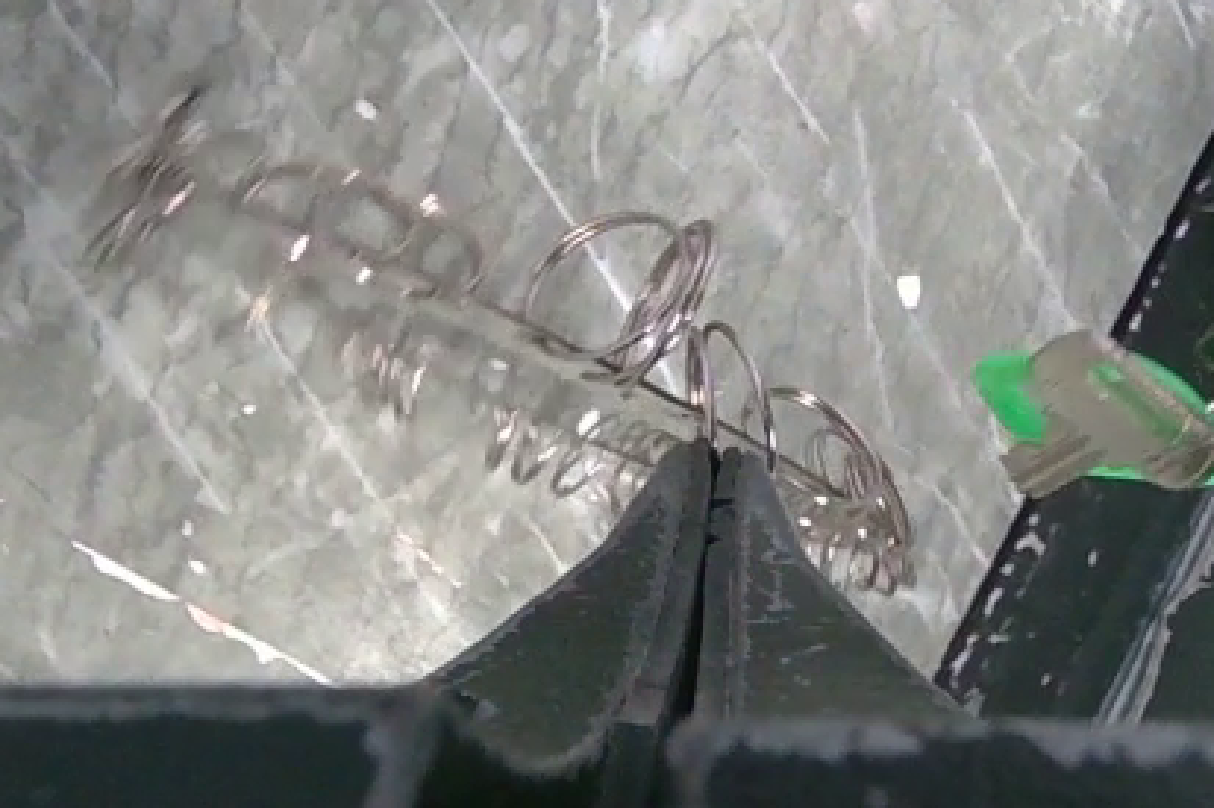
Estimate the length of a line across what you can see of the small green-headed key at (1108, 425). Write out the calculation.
True span ≈ 1.7 cm
Edge pixels: (1104, 340), (1111, 478)
Apparent span = √((1111 - 1104)² + (478 - 340)²) = 138 px
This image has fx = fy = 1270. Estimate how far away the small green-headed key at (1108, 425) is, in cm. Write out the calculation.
Distance from the camera = focal length · true span / apparent span = 1270 · 1.7 / 138 = 15.6 cm
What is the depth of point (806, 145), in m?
0.359
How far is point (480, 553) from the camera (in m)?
0.312
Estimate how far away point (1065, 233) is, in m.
0.405
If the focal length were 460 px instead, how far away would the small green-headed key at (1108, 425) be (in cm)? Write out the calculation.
Distance from the camera = focal length · true span / apparent span = 460 · 1.7 / 138 = 5.7 cm
